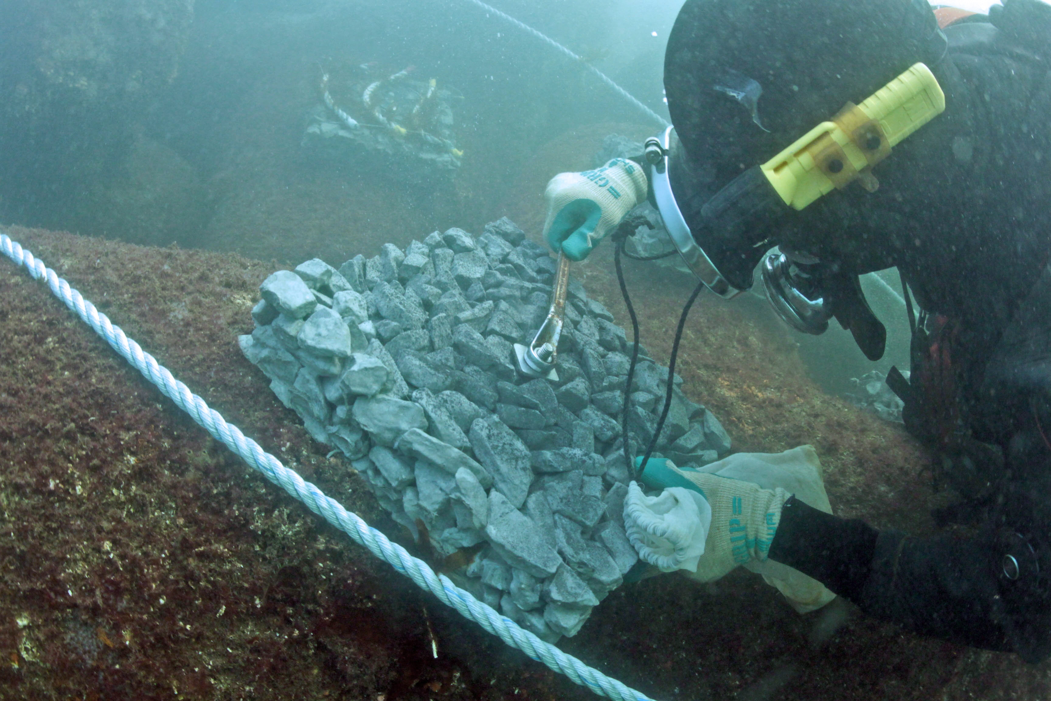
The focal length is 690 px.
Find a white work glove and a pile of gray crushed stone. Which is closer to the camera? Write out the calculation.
White work glove: at (757, 517), depth ≈ 66.3 cm
Pile of gray crushed stone: at (479, 412), depth ≈ 73.1 cm
Depths: 66.3 < 73.1
Answer: white work glove
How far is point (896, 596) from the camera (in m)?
0.590
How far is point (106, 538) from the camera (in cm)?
55.5
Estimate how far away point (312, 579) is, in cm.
60.1
